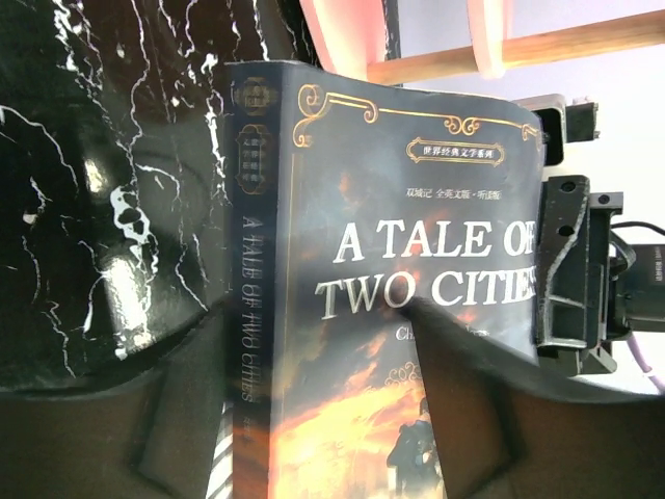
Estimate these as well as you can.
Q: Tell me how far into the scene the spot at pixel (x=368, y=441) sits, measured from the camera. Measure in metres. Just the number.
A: 0.144
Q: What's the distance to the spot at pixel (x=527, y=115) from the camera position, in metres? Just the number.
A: 0.159
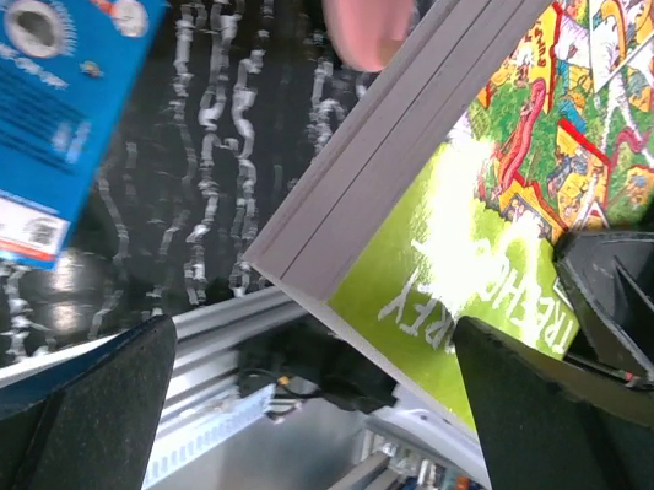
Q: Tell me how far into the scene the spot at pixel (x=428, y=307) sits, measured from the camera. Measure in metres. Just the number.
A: 0.139
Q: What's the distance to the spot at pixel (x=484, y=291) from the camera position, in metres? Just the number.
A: 0.152
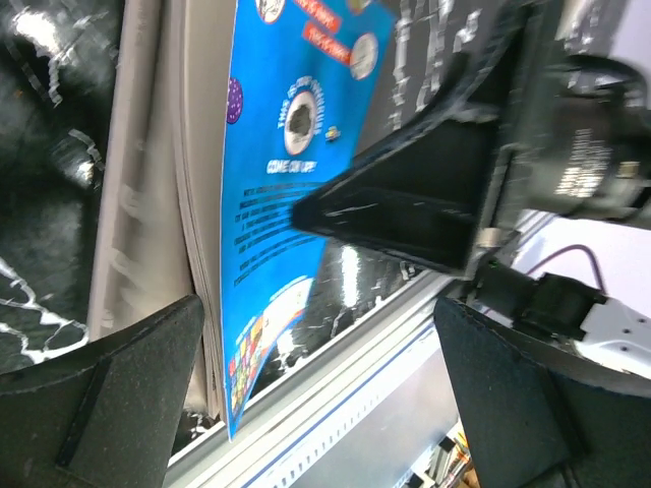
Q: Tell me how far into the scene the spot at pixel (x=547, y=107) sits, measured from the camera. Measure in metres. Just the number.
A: 0.141
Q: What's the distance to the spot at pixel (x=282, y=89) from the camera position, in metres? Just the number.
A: 0.179
